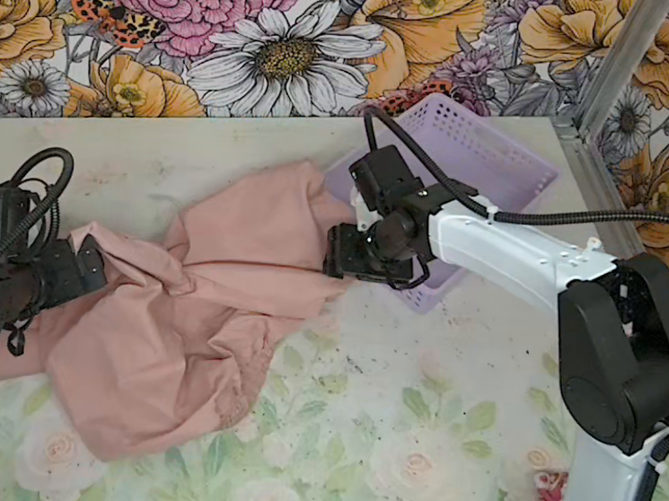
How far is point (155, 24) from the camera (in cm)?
111.7
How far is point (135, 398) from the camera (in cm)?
85.8
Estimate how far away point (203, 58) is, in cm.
116.9
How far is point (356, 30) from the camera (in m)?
1.132
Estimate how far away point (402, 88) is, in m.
1.234
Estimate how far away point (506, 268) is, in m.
0.609
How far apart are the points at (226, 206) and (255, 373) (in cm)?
25.7
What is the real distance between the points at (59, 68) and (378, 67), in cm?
55.6
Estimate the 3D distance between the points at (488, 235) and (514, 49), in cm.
65.5
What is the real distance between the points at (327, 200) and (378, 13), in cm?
32.6
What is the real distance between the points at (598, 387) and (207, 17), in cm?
79.6
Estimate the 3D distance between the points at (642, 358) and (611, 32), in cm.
78.5
